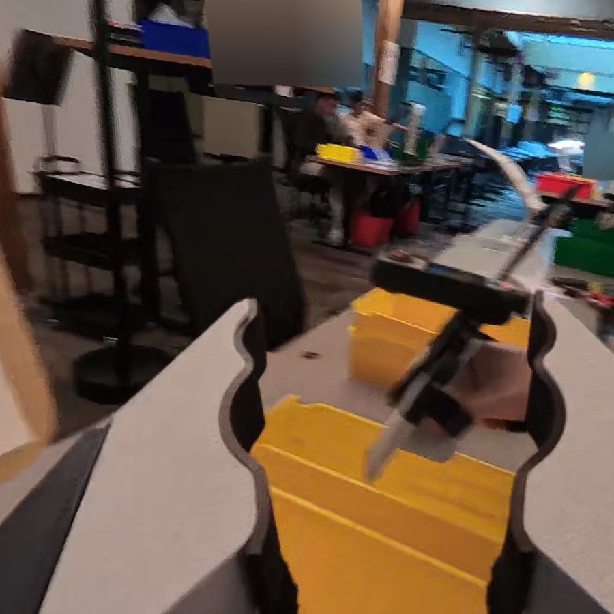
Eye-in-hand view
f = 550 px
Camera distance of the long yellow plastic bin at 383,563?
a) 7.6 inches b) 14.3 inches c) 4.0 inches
b) 14.3 inches
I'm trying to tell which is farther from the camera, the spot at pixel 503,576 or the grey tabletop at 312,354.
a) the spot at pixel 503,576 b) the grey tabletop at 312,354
b) the grey tabletop at 312,354
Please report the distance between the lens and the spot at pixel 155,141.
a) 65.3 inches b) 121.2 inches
b) 121.2 inches
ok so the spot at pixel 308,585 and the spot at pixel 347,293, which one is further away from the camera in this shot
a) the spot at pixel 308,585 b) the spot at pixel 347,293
b) the spot at pixel 347,293
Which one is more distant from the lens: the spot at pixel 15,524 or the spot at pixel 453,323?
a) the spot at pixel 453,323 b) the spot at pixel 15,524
a) the spot at pixel 453,323
